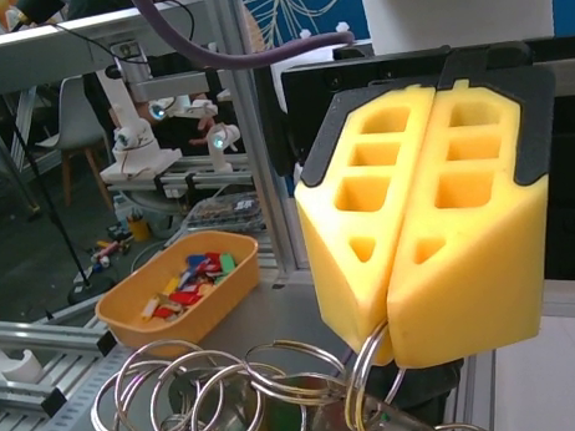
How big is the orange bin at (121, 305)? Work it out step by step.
Actual size ≈ 24.9 cm
Opposite edges: (121, 341), (255, 240)
Size in the image = √((255 − 121)² + (341 − 240)²) = 168 px
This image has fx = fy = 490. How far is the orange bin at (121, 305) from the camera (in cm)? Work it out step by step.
Distance = focal length × actual size ÷ size in the image = 490 × 24.9 ÷ 168 = 72.6 cm
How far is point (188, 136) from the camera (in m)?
1.244
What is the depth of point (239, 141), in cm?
115.9
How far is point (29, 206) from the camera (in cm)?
326.8
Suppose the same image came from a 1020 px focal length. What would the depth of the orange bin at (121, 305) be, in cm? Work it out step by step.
Distance = focal length × actual size ÷ size in the image = 1020 × 24.9 ÷ 168 = 151.2 cm
